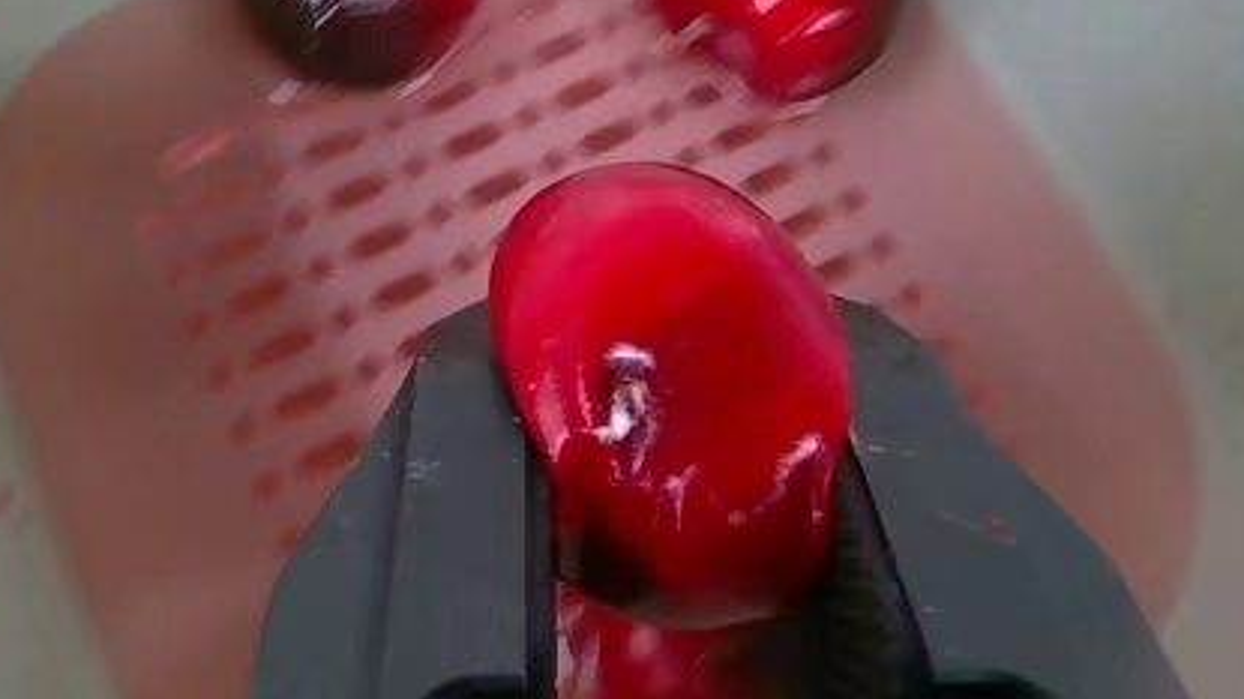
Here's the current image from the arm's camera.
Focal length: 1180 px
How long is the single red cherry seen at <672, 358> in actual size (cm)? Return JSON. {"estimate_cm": 3.1}
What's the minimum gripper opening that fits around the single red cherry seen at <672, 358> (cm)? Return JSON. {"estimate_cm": 2.0}
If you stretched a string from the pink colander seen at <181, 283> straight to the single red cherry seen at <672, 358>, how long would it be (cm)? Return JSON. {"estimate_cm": 10.0}
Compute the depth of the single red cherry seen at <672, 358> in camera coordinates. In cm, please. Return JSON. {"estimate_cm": 7.0}
